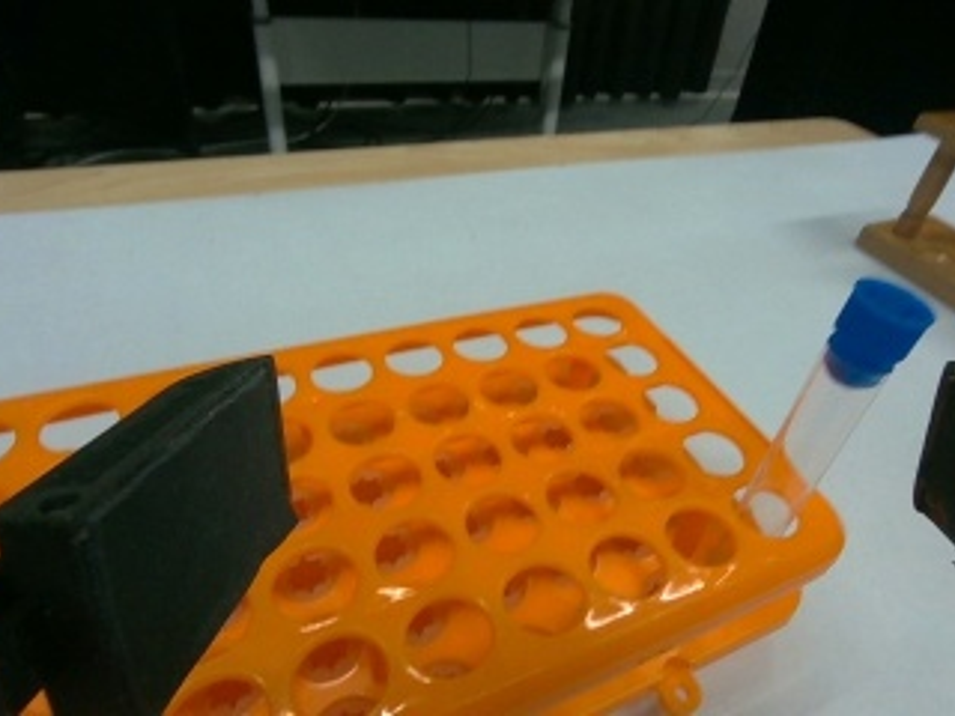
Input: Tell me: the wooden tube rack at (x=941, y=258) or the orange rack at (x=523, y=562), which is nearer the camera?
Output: orange rack
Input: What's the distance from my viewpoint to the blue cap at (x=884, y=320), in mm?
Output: 128
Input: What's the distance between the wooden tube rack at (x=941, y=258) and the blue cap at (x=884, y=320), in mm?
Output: 314
